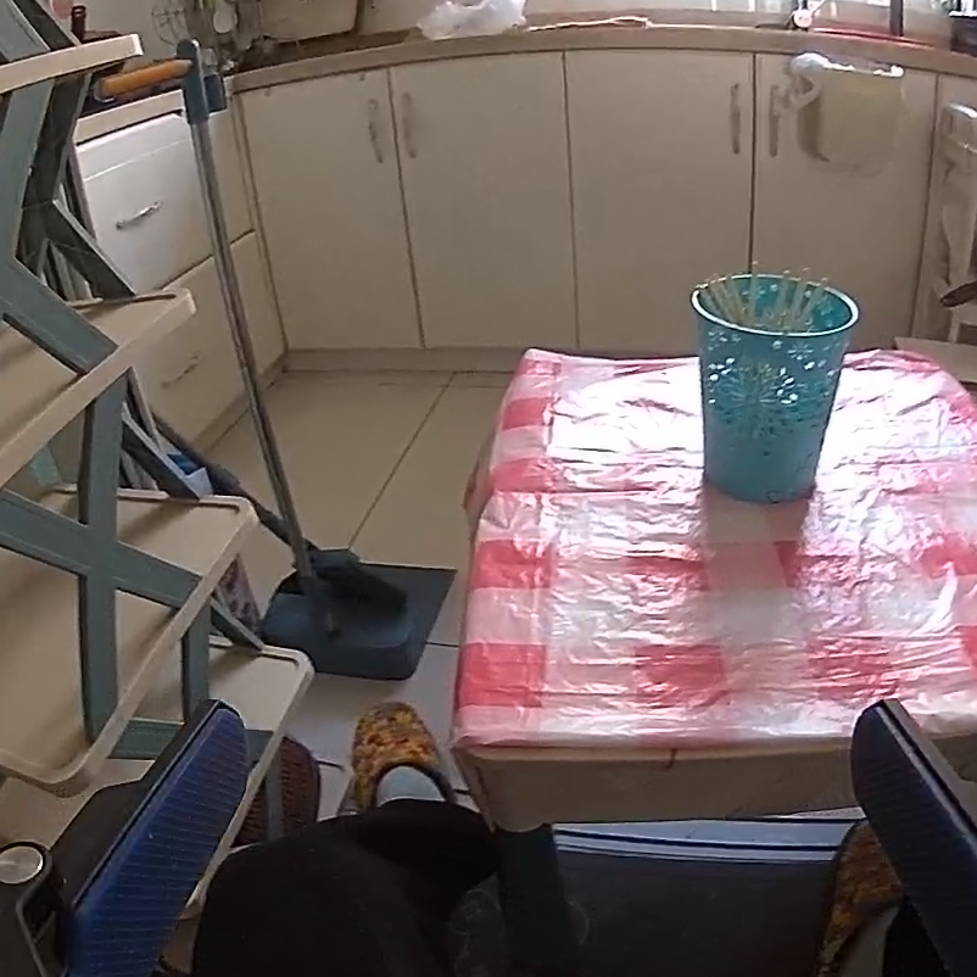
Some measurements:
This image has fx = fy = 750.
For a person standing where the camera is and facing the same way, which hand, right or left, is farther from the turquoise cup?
left
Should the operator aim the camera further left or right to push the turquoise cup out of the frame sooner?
left
